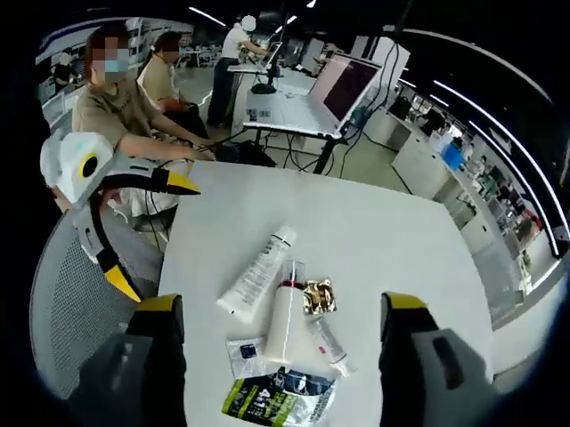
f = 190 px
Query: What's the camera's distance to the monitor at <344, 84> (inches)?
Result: 17.0 inches.
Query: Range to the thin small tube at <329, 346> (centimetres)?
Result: 22.7 centimetres.
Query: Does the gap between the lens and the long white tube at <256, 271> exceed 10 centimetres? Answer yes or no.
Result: Yes.
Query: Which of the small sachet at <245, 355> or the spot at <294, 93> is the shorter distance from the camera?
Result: The small sachet at <245, 355>.
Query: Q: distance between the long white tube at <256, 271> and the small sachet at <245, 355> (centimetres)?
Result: 13.8 centimetres.
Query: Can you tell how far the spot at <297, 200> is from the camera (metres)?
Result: 0.452 metres.
